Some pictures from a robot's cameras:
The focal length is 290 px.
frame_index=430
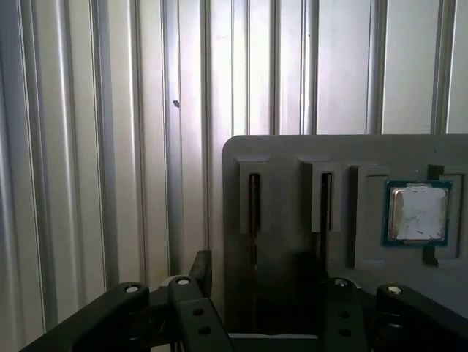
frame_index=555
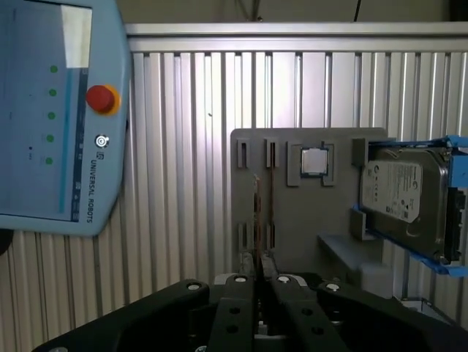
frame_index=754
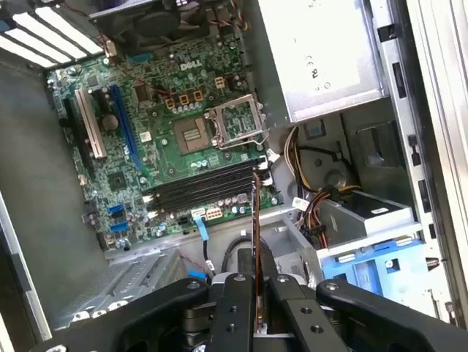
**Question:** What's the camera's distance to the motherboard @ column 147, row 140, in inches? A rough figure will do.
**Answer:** around 14 inches

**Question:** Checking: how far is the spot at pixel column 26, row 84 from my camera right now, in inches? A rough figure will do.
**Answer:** around 13 inches

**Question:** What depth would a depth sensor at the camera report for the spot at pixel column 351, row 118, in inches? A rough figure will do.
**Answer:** around 14 inches

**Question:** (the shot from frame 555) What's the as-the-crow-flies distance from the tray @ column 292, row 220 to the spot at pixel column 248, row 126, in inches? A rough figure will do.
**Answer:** around 6 inches

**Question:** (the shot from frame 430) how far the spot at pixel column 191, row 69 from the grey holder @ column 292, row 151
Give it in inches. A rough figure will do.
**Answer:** around 3 inches

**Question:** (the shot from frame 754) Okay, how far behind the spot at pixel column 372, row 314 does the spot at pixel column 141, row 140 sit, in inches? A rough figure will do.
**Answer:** around 11 inches

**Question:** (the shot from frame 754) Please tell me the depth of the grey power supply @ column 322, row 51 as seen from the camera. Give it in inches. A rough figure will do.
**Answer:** around 9 inches

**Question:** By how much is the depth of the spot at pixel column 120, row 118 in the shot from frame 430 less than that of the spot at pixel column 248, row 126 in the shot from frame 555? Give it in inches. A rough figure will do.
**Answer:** 8 inches

